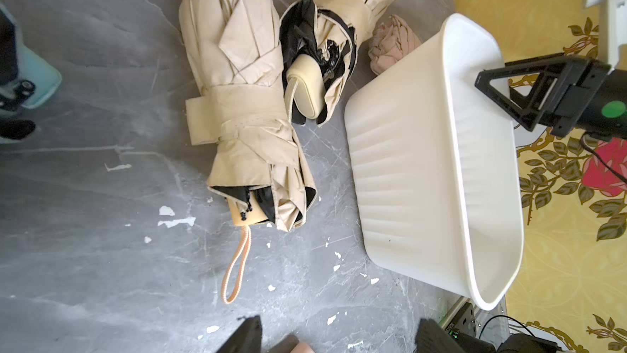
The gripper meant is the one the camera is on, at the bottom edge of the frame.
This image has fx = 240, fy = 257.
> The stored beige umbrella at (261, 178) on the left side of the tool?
yes
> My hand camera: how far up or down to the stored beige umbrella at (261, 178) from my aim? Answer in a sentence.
The stored beige umbrella at (261, 178) is 2.5 centimetres up.
